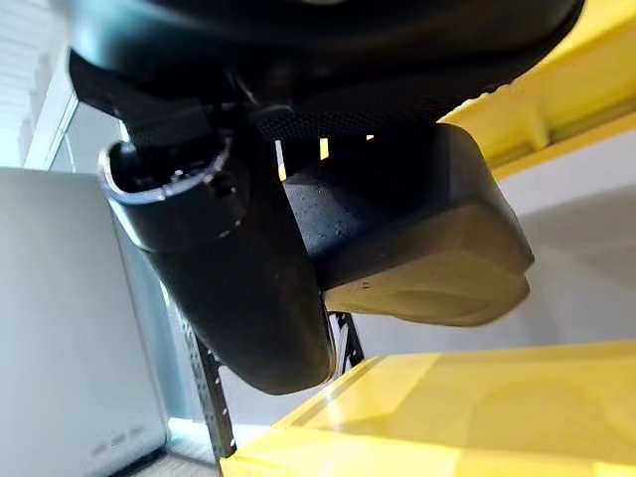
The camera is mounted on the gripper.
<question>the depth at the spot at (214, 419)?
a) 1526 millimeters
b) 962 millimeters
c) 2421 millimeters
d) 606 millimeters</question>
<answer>d</answer>
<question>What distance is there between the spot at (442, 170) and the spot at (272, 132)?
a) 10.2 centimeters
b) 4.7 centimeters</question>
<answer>b</answer>
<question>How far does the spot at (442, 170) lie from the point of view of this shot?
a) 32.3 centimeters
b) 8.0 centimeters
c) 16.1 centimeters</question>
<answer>b</answer>
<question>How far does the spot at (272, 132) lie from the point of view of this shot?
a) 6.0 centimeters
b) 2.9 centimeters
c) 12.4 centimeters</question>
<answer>a</answer>
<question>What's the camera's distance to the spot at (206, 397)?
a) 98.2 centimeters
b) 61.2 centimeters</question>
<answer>b</answer>
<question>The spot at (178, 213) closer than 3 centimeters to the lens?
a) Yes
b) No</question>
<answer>b</answer>
